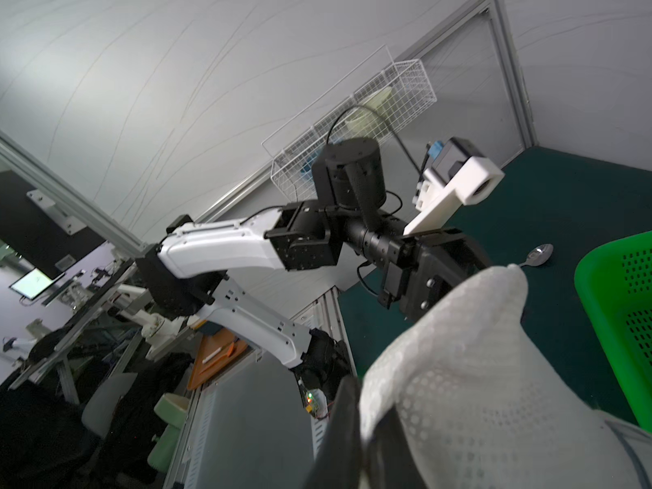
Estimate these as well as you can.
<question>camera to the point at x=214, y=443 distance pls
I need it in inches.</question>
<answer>It's roughly 29.4 in from the lens.</answer>
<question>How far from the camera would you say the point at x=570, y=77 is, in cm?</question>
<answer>Roughly 51.9 cm.</answer>
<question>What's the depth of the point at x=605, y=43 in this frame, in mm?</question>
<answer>Roughly 427 mm from the viewpoint.</answer>
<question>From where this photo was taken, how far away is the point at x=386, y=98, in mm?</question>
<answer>Somewhere near 569 mm.</answer>
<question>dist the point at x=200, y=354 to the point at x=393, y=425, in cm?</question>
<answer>That's roughly 117.5 cm.</answer>
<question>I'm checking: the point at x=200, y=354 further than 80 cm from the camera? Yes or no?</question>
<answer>Yes</answer>
